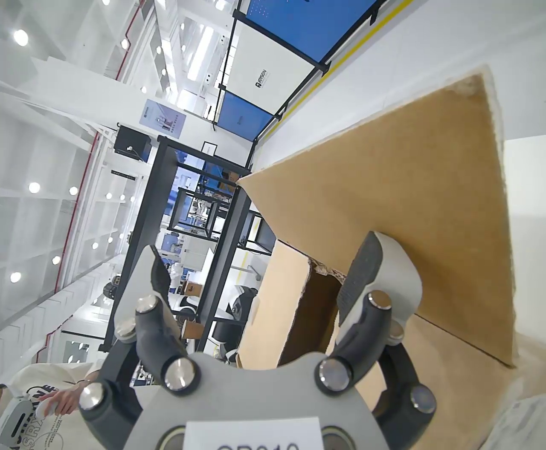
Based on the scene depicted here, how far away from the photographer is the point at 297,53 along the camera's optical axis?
2193mm

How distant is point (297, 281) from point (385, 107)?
4.841ft

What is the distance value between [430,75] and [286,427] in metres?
1.61

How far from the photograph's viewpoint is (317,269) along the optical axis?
252 mm

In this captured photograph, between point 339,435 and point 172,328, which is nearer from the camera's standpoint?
point 339,435

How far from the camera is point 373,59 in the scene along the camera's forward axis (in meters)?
1.53

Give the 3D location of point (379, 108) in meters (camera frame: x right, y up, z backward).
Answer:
(0.781, 0.797, -1.364)

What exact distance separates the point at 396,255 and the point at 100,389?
0.12 metres

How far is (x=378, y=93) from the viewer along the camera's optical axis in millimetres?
1406

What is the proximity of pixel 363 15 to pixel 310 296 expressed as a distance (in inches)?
100.78

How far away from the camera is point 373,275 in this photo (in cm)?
8.1

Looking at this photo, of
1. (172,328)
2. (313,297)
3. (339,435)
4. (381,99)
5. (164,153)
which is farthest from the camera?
(381,99)

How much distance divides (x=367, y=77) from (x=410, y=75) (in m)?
0.47

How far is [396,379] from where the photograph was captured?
0.231 feet

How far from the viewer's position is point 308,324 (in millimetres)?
269

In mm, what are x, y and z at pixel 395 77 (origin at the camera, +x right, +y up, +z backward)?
(867, 977, -1285)

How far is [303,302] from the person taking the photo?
0.850 ft

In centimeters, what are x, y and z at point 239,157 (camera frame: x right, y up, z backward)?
(-51.5, 125.3, -392.7)

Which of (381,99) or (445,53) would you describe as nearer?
(445,53)

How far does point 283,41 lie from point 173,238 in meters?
3.75

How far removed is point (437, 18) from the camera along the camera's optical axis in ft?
3.46

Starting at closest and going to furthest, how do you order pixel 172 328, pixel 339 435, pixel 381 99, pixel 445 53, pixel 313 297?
1. pixel 339 435
2. pixel 172 328
3. pixel 313 297
4. pixel 445 53
5. pixel 381 99

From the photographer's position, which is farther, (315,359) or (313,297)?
(313,297)
